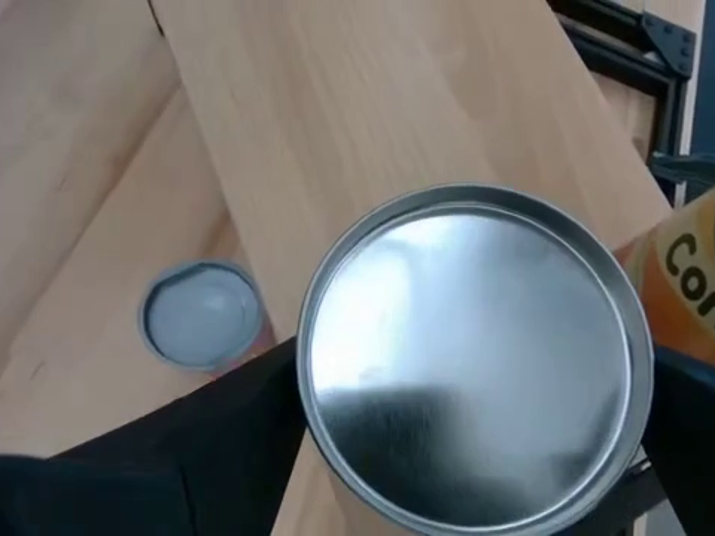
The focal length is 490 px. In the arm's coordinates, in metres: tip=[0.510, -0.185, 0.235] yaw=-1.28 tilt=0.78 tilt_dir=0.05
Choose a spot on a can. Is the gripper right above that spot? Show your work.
Can: at (475, 344)
Going straight down, the gripper lands at: (472, 353)
Gap right in the image ≈ -0.004 m
Gap up in the image ≈ -0.002 m
Image right, in the arm's axes = (cos(yaw), sin(yaw)) = (cos(-1.28), sin(-1.28)) = (0.287, -0.958)
Image up, in the arm's axes = (-sin(yaw), cos(yaw)) = (0.958, 0.287)
Move = gap right × image right + gap up × image up = -0.004 × (0.287, -0.958) + (-0.002) × (0.958, 0.287) = (-0.003, 0.003) m
Target = tip + move = (0.510, -0.185) + (-0.003, 0.003) = (0.507, -0.182) m
Distance to move = √((-0.003)² + 0.003²) = 0.004 m
Lined up (within 0.02 m)? 0.004 < 0.02, so yes
